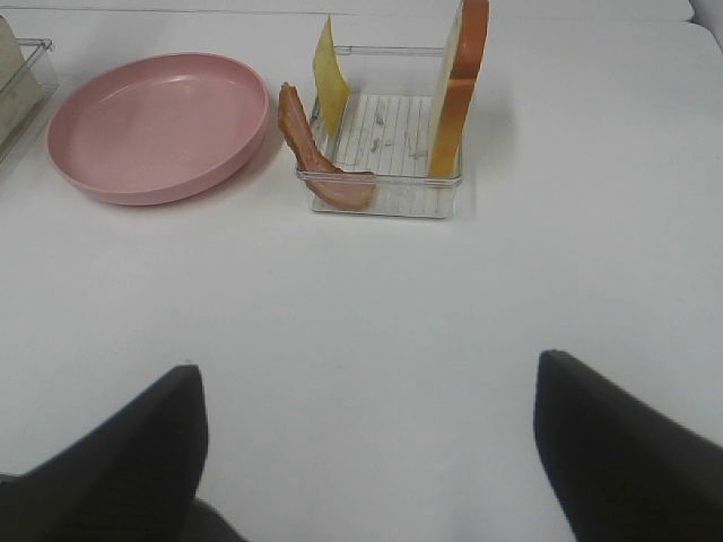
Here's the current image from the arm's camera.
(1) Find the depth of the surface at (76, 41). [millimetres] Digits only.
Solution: 675
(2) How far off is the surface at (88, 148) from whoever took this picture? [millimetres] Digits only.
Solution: 537
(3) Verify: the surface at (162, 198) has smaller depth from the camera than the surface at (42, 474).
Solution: No
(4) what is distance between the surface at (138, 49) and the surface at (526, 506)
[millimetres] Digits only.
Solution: 617
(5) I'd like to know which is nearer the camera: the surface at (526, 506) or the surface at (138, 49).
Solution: surface at (526, 506)
